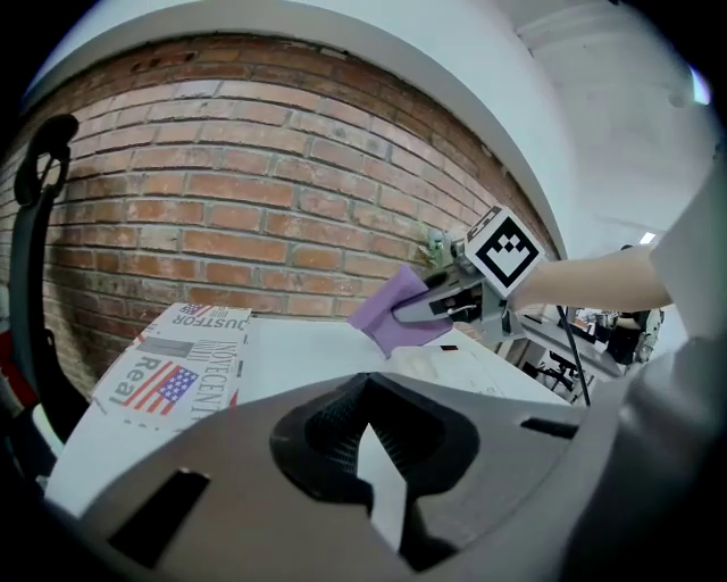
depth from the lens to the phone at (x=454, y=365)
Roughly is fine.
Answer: roughly 0.23 meters
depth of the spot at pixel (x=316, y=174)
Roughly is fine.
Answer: roughly 0.32 meters
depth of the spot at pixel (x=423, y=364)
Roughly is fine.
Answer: roughly 0.23 meters
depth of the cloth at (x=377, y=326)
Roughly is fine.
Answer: roughly 0.25 meters
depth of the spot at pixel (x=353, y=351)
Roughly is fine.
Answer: roughly 0.33 meters
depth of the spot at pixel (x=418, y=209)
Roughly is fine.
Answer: roughly 0.44 meters
